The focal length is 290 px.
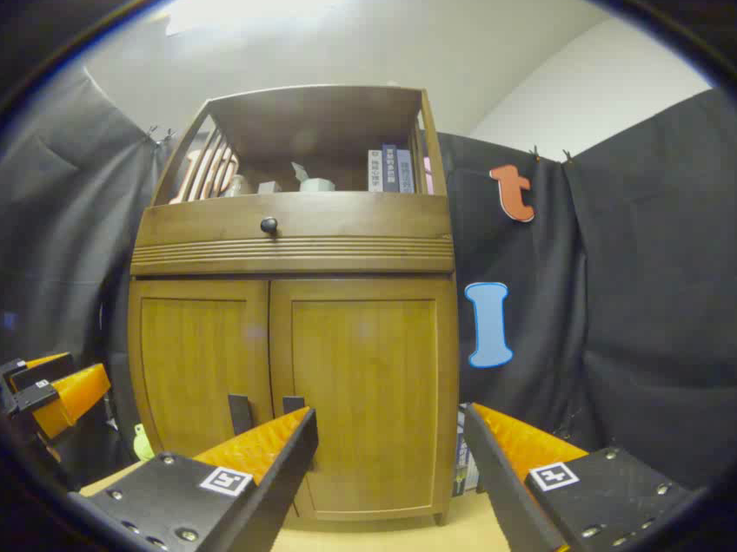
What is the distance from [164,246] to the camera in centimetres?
40.2

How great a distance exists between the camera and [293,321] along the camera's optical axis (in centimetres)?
40.0

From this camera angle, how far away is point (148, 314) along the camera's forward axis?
38.5 centimetres

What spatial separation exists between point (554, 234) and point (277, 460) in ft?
4.060

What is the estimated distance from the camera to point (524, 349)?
925 millimetres

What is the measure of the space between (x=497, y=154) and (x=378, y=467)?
1494 mm

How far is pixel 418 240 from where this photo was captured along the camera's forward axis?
0.432 metres

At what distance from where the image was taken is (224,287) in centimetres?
40.2

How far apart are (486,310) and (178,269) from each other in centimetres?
98.3

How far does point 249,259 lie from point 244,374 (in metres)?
0.200

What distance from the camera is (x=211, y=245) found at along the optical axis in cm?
40.6

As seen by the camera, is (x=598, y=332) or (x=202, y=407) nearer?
(x=202, y=407)

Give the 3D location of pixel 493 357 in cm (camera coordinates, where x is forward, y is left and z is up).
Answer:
(93.8, -47.1, -34.6)

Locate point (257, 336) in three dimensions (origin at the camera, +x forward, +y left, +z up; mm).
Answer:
(390, 169, -101)

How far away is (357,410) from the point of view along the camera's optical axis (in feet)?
1.236

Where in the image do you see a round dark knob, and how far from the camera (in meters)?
(269, 225), 0.403 meters

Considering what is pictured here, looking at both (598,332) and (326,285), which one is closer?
(326,285)

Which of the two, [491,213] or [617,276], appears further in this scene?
[491,213]
